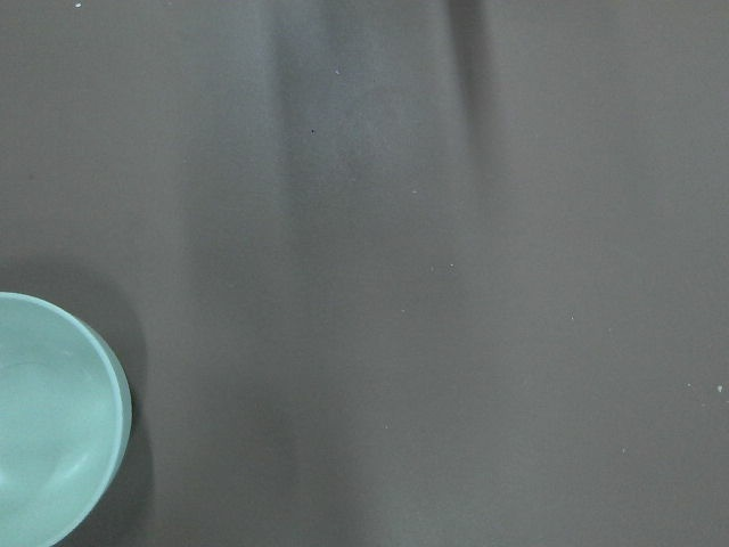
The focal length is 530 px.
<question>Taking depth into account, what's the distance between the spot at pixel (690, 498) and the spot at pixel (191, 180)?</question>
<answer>0.368m</answer>
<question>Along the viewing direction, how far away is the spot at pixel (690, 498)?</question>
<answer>0.318m</answer>
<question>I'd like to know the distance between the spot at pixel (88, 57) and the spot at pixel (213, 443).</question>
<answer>0.266m</answer>
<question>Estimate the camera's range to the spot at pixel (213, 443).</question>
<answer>0.320m</answer>
